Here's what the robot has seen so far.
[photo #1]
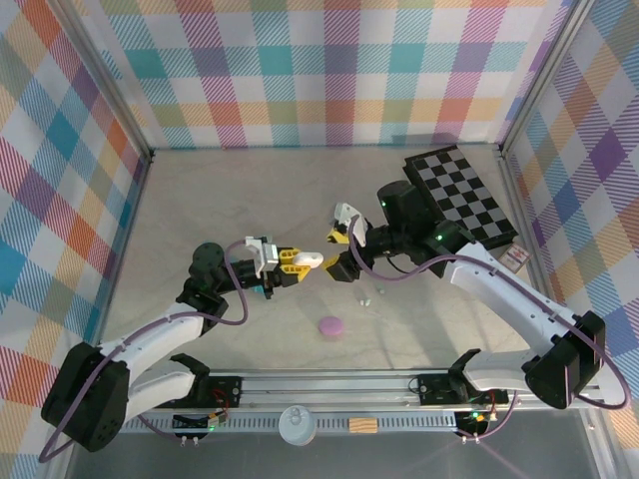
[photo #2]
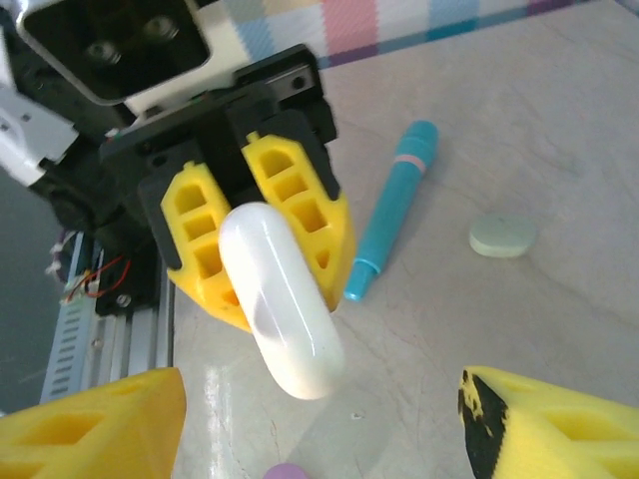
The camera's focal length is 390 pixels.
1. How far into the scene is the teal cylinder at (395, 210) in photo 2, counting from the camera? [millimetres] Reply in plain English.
Looking through the camera, the teal cylinder at (395, 210) in photo 2 is about 411mm away.
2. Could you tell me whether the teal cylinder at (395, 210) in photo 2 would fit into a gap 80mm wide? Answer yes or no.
Yes
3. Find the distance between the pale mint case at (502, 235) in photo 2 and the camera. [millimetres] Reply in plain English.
The pale mint case at (502, 235) in photo 2 has a depth from the camera of 376mm.
